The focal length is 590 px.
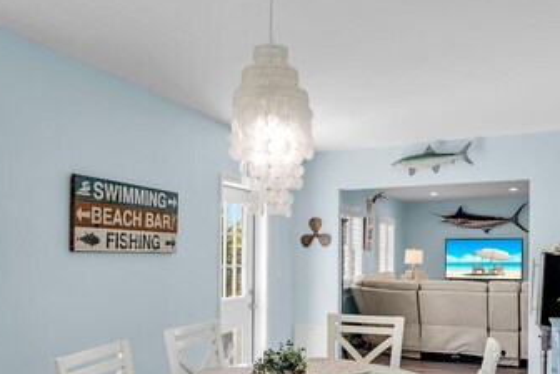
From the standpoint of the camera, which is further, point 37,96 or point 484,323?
point 484,323

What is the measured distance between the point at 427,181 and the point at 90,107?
347 cm

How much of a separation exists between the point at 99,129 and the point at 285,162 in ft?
5.60

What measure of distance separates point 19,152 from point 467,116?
335 cm

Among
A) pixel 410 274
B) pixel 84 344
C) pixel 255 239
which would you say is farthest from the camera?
pixel 410 274

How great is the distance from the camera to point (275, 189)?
7.79 ft

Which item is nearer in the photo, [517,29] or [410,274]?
[517,29]

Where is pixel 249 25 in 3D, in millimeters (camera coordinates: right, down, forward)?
(-152, -775, 2943)

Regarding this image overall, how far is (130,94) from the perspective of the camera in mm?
3922

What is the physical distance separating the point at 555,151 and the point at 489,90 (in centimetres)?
159

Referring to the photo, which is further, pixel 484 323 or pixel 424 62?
pixel 484 323

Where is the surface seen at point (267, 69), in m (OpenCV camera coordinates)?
(-0.05, -0.45, 2.33)

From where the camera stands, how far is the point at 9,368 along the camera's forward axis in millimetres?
2852

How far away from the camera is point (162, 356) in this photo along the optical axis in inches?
158

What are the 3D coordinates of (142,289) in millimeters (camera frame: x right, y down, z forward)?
(-932, 696, 3913)

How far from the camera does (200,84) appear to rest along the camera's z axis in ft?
12.9

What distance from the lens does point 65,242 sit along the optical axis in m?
3.28

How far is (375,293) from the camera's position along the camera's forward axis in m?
7.33

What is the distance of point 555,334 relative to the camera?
4.08 m

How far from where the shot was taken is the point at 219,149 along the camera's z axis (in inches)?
197

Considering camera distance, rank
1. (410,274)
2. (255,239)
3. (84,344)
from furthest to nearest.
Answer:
1. (410,274)
2. (255,239)
3. (84,344)

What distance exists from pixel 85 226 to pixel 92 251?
16 centimetres

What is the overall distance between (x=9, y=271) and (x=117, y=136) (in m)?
1.19
